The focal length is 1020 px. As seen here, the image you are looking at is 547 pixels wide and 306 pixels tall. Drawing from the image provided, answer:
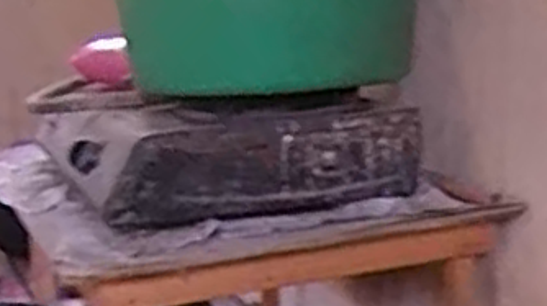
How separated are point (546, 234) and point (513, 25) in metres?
0.27

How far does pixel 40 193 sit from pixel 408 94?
1.873 ft

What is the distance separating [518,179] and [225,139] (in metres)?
0.40

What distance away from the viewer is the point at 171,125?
1197 millimetres

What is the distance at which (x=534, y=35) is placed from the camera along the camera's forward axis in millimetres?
1226

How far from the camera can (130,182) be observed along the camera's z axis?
1130mm

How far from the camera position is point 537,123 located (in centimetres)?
125.4

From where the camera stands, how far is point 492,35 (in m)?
1.34

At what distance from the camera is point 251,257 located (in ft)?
3.54

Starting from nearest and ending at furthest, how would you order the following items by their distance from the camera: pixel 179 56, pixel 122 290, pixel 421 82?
pixel 122 290 < pixel 179 56 < pixel 421 82

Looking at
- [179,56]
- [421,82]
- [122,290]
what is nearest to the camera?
[122,290]

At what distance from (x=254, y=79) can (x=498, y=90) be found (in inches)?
12.76

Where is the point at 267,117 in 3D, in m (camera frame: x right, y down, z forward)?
(-0.006, -0.042, 1.188)

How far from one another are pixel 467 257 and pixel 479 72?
0.27m

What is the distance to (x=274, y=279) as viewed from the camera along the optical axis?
43.91 inches

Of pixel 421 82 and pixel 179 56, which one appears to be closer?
pixel 179 56

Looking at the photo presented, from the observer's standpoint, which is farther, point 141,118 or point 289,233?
point 141,118

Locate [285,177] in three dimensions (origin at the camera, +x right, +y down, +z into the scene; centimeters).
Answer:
(1.4, 2.8, 118.0)

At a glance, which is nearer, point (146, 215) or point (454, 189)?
point (146, 215)

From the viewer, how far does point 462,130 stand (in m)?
1.46

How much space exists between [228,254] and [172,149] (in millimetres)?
143

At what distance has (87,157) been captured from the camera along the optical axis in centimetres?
124.5

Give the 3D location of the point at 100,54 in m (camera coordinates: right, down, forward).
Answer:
(-0.285, -0.163, 1.706)
